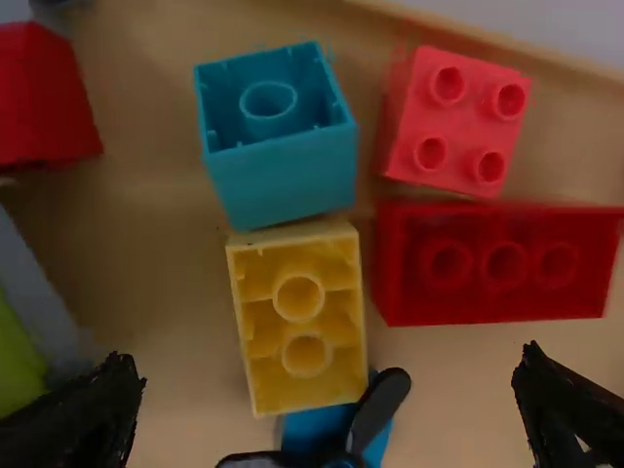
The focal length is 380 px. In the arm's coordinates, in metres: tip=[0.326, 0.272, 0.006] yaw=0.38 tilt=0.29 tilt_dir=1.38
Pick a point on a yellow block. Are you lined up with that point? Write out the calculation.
Yellow block: pixel (297, 316)
Where the gripper would land: (316, 354)
Gap right in the picture ≈ -0.005 m
Gap up in the picture ≈ 0.012 m
Picture right, in the arm's axes = (cos(yaw), sin(yaw)) = (cos(0.38), sin(0.38)) = (0.929, 0.371)
Picture up, in the arm's axes = (-sin(yaw), cos(yaw)) = (-0.371, 0.929)
Move = gap right × picture right + gap up × picture up = -0.005 × (0.929, 0.371) + 0.012 × (-0.371, 0.929) = (-0.009, 0.009) m
New position = tip + move = (0.326, 0.272) + (-0.009, 0.009) = (0.317, 0.281) m
Length of the move = √((-0.009)² + 0.009²) = 0.013 m
Lined up (within 0.02 m)? 0.013 < 0.02, so yes
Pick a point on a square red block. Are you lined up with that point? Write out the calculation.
Square red block: pixel (455, 123)
Where the gripper would land: (316, 354)
Gap right in the picture ≈ 0.036 m
Gap up in the picture ≈ 0.061 m
Picture right, in the arm's axes = (cos(yaw), sin(yaw)) = (cos(0.38), sin(0.38)) = (0.929, 0.371)
Picture up, in the arm's axes = (-sin(yaw), cos(yaw)) = (-0.371, 0.929)
Move = gap right × picture right + gap up × picture up = 0.036 × (0.929, 0.371) + 0.061 × (-0.371, 0.929) = (0.011, 0.070) m
New position = tip + move = (0.326, 0.272) + (0.011, 0.070) = (0.337, 0.342) m
Length of the move = √(0.011² + 0.070²) = 0.071 m
Lined up (within 0.02 m)? 0.071 ≥ 0.02, so no
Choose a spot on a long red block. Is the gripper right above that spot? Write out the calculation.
Long red block: pixel (498, 264)
Where the gripper would land: (316, 354)
Gap right in the picture ≈ 0.053 m
Gap up in the picture ≈ 0.023 m
Picture right, in the arm's axes = (cos(yaw), sin(yaw)) = (cos(0.38), sin(0.38)) = (0.929, 0.371)
Picture up, in the arm's axes = (-sin(yaw), cos(yaw)) = (-0.371, 0.929)
Move = gap right × picture right + gap up × picture up = 0.053 × (0.929, 0.371) + 0.023 × (-0.371, 0.929) = (0.041, 0.041) m
New position = tip + move = (0.326, 0.272) + (0.041, 0.041) = (0.367, 0.313) m
Length of the move = √(0.041² + 0.041²) = 0.058 m
Lined up (within 0.02 m)? 0.058 ≥ 0.02, so no
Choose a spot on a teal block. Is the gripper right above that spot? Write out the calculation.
Teal block: pixel (277, 166)
Where the gripper would land: (316, 354)
Gap right in the picture ≈ -0.009 m
Gap up in the picture ≈ 0.051 m
Picture right, in the arm's axes = (cos(yaw), sin(yaw)) = (cos(0.38), sin(0.38)) = (0.929, 0.371)
Picture up, in the arm's axes = (-sin(yaw), cos(yaw)) = (-0.371, 0.929)
Move = gap right × picture right + gap up × picture up = -0.009 × (0.929, 0.371) + 0.051 × (-0.371, 0.929) = (-0.027, 0.044) m
New position = tip + move = (0.326, 0.272) + (-0.027, 0.044) = (0.299, 0.316) m
Length of the move = √((-0.027)² + 0.044²) = 0.052 m
Lined up (within 0.02 m)? 0.052 ≥ 0.02, so no
